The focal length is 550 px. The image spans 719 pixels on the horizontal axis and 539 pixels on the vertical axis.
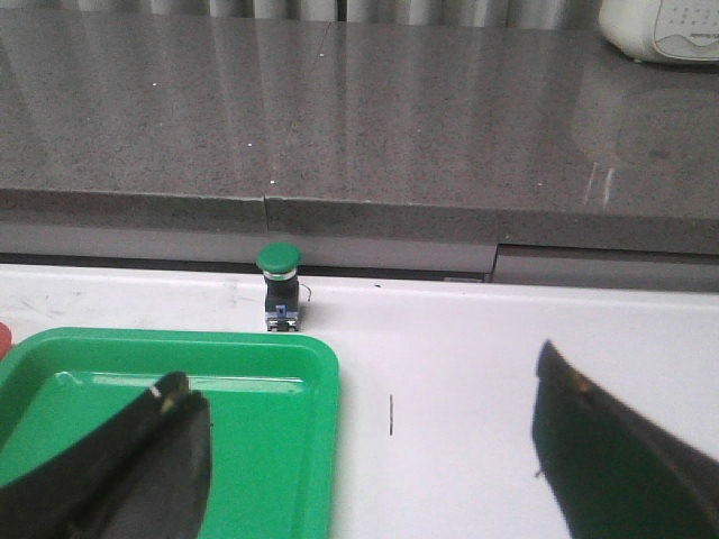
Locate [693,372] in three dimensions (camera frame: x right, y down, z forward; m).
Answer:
(0.289, 0.099, 0.478)

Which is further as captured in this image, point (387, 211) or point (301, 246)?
point (301, 246)

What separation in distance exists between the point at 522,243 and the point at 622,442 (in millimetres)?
467

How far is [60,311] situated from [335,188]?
0.284 m

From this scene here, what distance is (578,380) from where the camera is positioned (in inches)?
4.03

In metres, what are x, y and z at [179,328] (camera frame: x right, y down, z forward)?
(-0.163, 0.066, 0.511)

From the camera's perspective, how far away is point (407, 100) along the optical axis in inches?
28.46

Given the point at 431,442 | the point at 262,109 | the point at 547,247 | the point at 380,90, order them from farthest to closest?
the point at 380,90 > the point at 262,109 > the point at 547,247 > the point at 431,442

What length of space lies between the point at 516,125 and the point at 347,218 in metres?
0.272

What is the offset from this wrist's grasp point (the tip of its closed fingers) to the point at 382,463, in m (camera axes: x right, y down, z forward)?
(0.016, 0.118, 0.286)

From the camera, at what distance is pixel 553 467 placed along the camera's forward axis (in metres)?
0.106

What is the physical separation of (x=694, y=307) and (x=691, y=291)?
0.032 meters

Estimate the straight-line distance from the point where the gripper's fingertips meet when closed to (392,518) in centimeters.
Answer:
29.2

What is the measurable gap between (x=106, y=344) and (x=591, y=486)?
1.435 ft

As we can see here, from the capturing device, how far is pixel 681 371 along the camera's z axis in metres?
0.479

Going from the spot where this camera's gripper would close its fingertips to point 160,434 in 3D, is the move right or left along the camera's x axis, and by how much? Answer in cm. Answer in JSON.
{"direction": "left", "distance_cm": 3.6}

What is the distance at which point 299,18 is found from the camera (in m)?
1.038

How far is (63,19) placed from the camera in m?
0.986

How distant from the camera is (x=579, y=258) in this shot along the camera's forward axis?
555mm

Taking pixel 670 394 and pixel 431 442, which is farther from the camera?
pixel 670 394

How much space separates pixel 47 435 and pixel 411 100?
1.796 feet

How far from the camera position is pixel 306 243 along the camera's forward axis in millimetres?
559

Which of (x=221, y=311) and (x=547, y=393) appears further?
(x=221, y=311)

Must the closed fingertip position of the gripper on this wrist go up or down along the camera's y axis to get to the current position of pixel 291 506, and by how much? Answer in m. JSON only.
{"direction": "down", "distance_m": 0.137}

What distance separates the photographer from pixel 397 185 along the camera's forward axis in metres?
0.541

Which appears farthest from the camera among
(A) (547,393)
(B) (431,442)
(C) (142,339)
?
(C) (142,339)

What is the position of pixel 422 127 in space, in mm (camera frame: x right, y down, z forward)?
(79, -153, 655)
